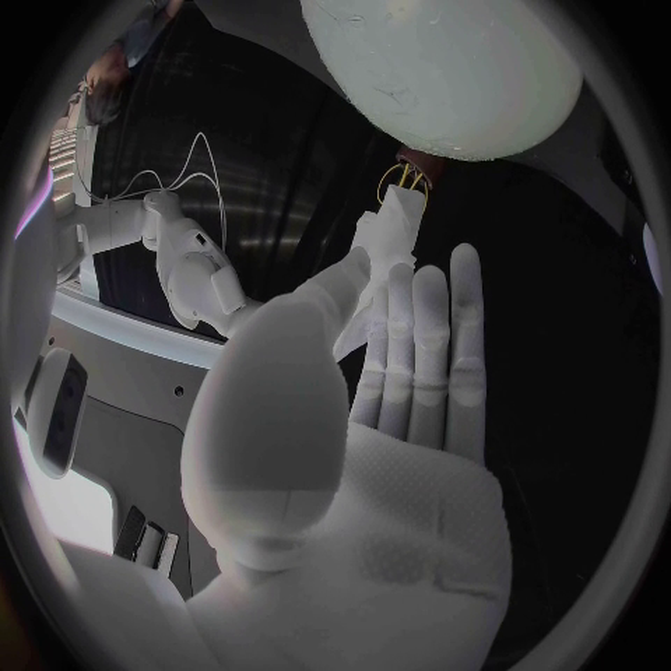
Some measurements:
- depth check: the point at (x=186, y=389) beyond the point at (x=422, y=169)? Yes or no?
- Yes.
